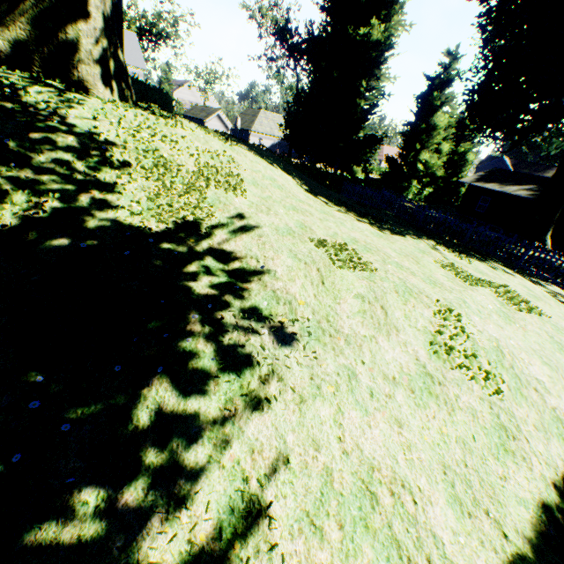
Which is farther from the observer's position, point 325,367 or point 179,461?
point 325,367

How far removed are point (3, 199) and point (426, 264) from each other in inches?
378

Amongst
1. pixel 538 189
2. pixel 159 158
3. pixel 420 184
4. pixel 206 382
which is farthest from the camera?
pixel 420 184

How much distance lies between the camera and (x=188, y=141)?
8.84m

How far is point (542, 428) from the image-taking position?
16.4 ft

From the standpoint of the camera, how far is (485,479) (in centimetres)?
418

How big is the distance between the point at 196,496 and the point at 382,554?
2148mm

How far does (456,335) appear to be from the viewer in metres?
5.44

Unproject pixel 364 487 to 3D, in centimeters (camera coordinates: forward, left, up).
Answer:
(343, -100, -250)

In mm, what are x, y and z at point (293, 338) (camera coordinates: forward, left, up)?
(4395, -172, -886)

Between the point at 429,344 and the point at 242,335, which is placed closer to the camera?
the point at 242,335

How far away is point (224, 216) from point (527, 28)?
27002 mm

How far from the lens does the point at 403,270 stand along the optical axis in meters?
6.98

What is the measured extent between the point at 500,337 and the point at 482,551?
12.7ft

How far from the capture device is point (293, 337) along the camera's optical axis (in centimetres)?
442

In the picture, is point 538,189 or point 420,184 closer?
point 538,189

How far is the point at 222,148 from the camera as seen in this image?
9.96 meters

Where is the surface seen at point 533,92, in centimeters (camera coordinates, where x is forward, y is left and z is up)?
(2138, -1907, 1433)

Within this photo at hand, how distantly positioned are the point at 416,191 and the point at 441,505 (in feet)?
126

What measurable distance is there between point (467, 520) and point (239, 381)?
139 inches

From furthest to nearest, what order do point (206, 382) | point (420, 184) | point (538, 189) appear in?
1. point (420, 184)
2. point (538, 189)
3. point (206, 382)

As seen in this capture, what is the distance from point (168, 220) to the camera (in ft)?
18.9

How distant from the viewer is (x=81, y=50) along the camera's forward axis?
25.5 ft
